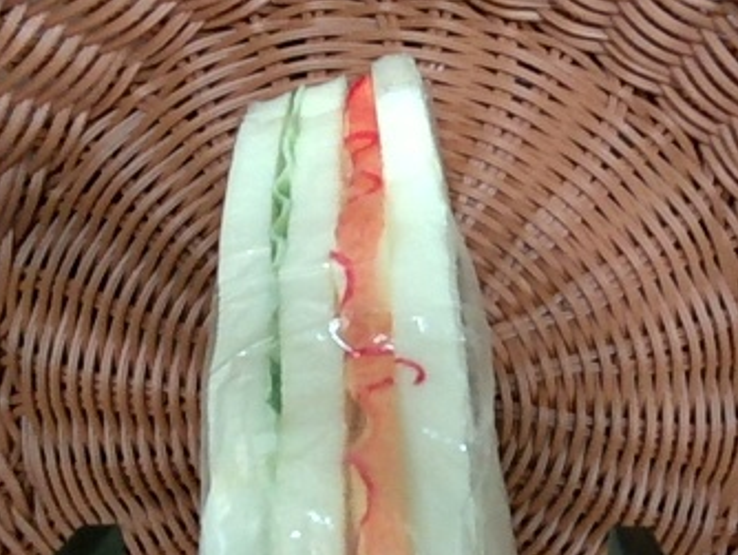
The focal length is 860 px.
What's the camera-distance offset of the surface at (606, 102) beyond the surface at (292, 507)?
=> 81 mm
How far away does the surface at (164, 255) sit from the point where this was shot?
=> 244 mm
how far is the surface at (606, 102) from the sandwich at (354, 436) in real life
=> 126 mm
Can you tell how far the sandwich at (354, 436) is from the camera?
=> 151 mm
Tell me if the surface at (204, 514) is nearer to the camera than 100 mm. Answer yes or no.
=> No
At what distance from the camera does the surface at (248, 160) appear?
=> 197 mm
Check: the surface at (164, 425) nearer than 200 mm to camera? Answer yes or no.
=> No
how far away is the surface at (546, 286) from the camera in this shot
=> 234 mm
